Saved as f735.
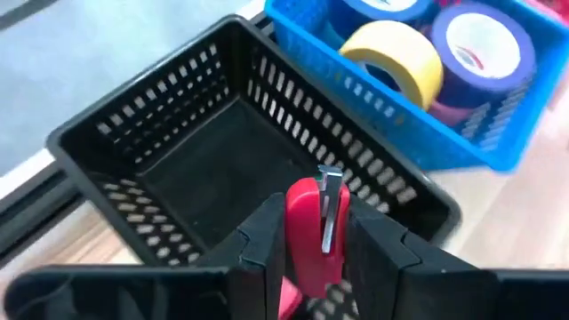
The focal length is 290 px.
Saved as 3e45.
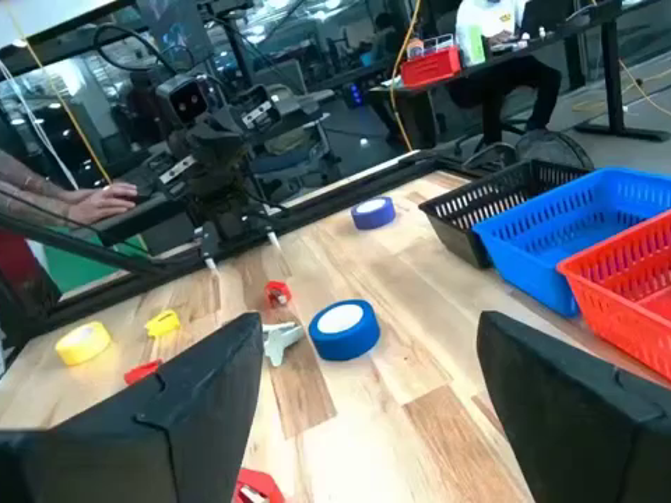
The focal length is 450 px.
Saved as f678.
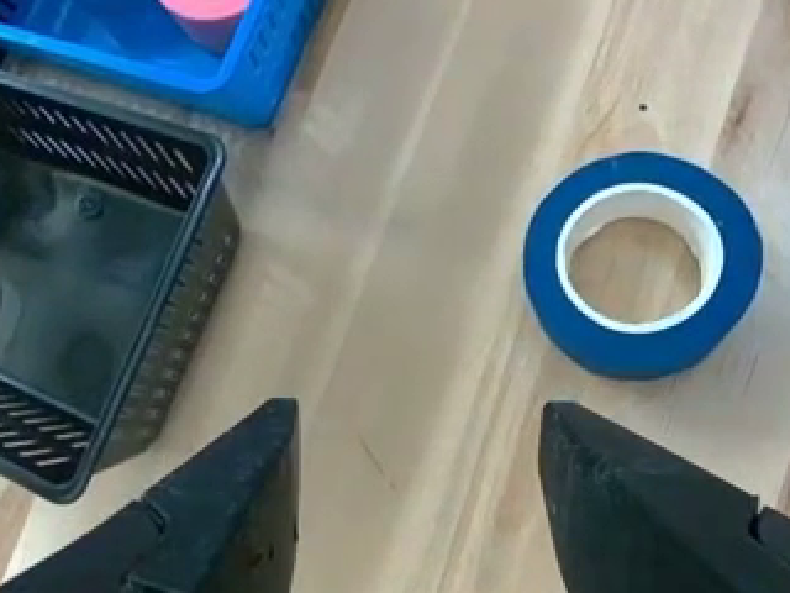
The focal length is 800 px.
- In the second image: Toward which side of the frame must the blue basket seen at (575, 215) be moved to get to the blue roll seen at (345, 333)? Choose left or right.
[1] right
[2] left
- [2] left
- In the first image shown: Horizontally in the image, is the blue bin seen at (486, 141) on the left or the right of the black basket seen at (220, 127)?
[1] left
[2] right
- [2] right
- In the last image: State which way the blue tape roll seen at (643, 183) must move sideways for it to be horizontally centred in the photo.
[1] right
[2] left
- [2] left
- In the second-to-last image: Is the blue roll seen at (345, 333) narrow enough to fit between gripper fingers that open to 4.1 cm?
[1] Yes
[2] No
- [2] No
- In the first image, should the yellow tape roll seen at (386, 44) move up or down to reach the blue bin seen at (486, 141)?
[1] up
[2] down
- [2] down
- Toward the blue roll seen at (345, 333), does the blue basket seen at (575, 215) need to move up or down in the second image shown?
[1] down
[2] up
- [1] down
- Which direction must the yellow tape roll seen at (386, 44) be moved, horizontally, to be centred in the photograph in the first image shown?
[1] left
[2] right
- [1] left
